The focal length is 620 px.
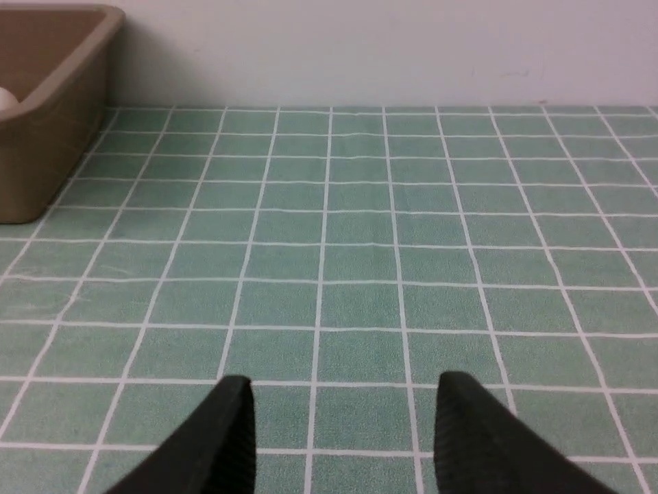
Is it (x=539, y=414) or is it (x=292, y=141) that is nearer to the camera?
(x=539, y=414)

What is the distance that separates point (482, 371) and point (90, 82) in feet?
1.19

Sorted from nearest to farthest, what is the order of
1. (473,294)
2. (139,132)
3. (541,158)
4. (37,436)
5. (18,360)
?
(37,436)
(18,360)
(473,294)
(541,158)
(139,132)

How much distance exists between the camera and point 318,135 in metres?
0.52

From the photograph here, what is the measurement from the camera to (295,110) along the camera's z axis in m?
0.56

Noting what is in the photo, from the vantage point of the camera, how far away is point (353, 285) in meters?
0.36

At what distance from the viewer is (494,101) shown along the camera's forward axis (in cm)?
56.3

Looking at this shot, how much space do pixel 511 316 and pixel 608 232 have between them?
0.11 m

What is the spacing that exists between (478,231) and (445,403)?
1.022ft

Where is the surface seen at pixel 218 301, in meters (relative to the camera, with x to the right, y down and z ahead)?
(-0.064, 0.031, 0.356)

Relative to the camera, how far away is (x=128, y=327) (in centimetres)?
33.9

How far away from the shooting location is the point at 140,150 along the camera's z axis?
504 mm

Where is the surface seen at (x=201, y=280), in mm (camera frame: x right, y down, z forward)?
(-76, 20, 371)

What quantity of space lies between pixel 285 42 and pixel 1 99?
0.24m

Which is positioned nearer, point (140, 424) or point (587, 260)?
point (140, 424)

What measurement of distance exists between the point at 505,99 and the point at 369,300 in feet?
0.97

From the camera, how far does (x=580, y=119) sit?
21.30 inches

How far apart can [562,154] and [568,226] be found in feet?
0.34

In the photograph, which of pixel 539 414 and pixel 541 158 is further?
pixel 541 158

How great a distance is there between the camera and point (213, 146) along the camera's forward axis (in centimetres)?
50.9

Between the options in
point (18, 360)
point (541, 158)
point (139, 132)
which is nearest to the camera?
point (18, 360)

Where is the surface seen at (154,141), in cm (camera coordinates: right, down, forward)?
(-14.4, -8.7, 51.7)

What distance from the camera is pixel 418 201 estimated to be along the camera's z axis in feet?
1.44
